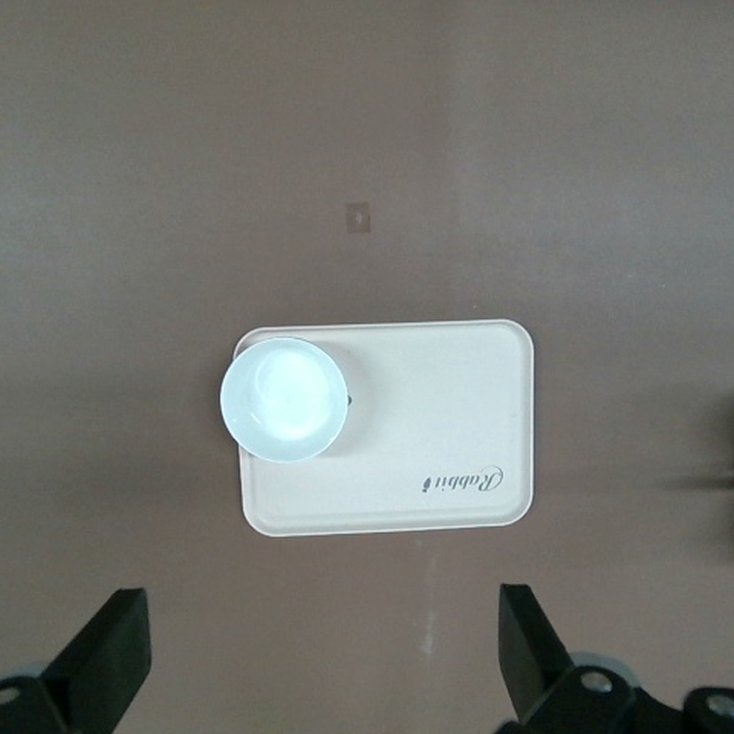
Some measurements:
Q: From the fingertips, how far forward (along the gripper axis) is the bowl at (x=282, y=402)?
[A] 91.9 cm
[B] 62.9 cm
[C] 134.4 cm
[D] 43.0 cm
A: [D]
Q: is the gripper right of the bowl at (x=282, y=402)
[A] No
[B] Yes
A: [B]
